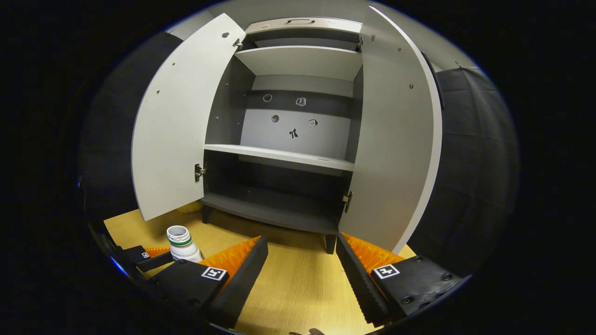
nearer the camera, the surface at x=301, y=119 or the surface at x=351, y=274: The surface at x=351, y=274.
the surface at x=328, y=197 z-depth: 64.4cm.
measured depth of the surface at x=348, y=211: 37.0cm.
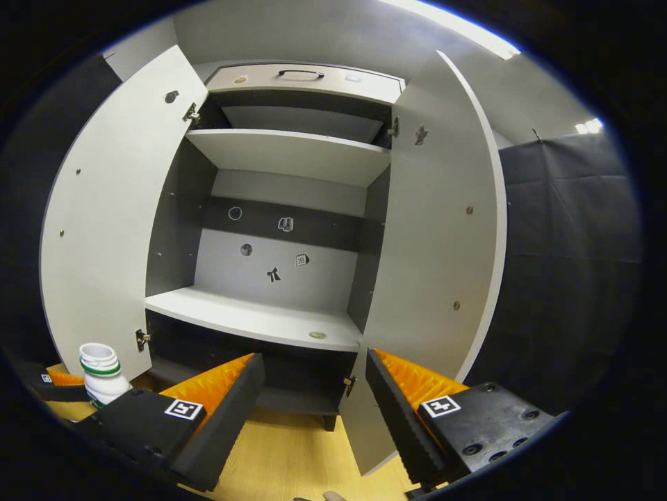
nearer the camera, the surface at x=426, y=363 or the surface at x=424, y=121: The surface at x=426, y=363.
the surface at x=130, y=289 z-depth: 28.4cm.
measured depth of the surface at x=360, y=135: 60.9cm.
